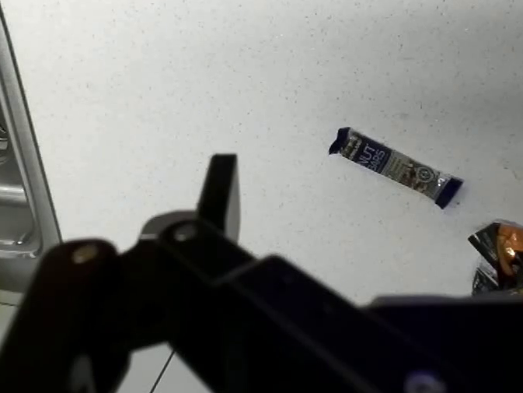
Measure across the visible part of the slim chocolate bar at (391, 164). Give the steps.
Physical size: about 16.5 cm
Edge pixels: (336, 137), (454, 196)
Apparent size = sqrt((454 - 336)^2 + (196 - 137)^2) = 132 px
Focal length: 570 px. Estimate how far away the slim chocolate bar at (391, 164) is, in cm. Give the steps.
Distance from the camera = focal length * physical size / apparent size = 570 * 16.5 / 132 = 71.2 cm
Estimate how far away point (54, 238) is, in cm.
92.9
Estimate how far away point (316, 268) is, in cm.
81.2
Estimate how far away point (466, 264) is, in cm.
75.0
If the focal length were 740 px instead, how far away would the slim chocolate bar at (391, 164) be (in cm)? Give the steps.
Distance from the camera = focal length * physical size / apparent size = 740 * 16.5 / 132 = 92.5 cm
